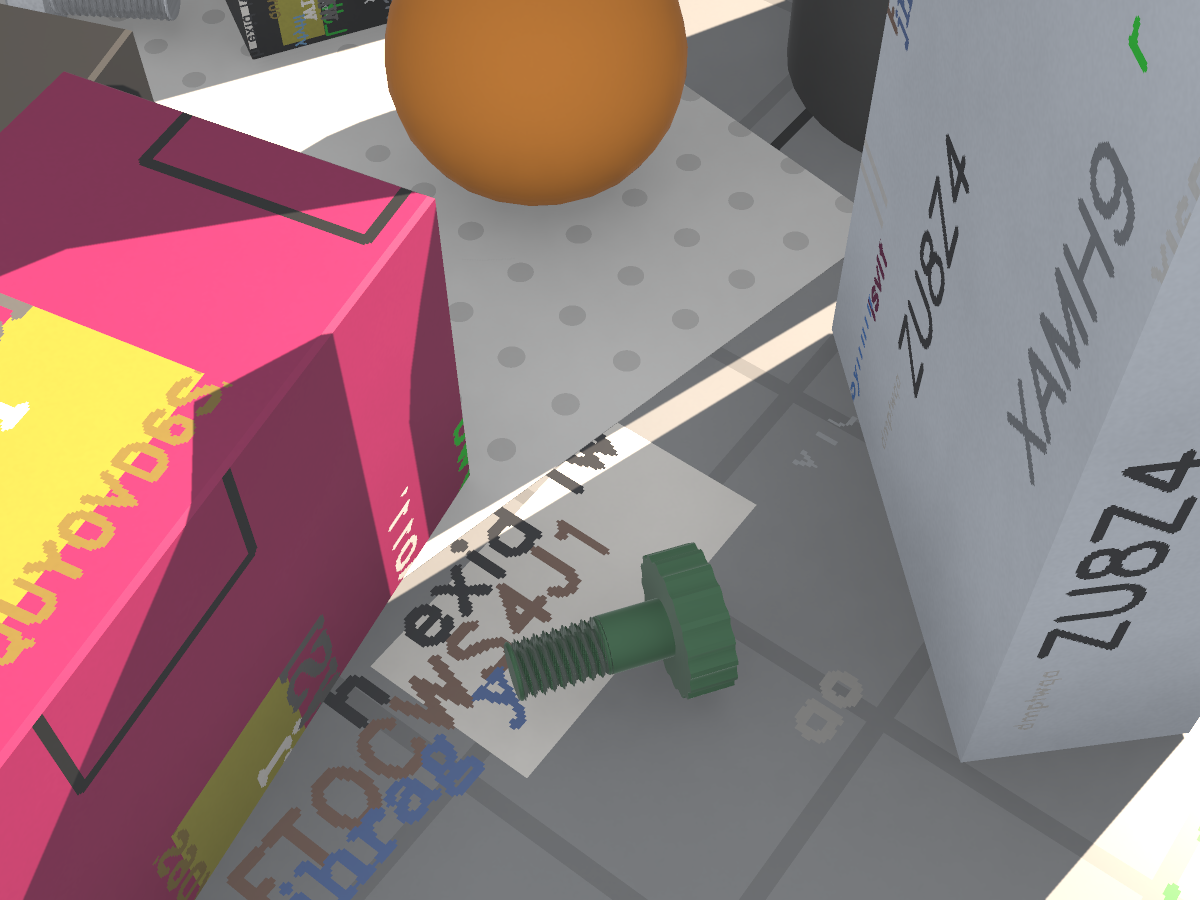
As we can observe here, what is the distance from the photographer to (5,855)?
178 mm

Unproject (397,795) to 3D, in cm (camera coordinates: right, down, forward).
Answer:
(-3.2, 5.4, 24.3)

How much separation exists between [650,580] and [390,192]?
7.5cm

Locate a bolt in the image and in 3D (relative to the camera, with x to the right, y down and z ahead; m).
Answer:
(641, 634), at (0.006, 0.029, 0.242)

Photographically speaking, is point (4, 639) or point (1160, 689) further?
point (1160, 689)

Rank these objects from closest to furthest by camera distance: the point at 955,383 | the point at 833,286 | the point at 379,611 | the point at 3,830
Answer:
the point at 3,830 < the point at 955,383 < the point at 379,611 < the point at 833,286

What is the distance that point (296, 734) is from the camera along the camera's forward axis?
24.6cm

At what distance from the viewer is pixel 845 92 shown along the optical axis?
32.3cm

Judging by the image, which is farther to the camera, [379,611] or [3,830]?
[379,611]

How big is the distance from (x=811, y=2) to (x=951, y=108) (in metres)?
0.116

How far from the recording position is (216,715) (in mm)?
217

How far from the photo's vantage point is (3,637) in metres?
0.180

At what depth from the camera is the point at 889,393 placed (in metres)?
0.263

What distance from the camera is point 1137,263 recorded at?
161 mm

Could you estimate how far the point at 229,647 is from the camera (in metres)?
0.213

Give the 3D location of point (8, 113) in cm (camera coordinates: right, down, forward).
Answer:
(-10.2, -5.8, 26.6)

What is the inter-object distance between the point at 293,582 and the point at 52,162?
0.235ft

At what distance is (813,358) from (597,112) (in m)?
0.062
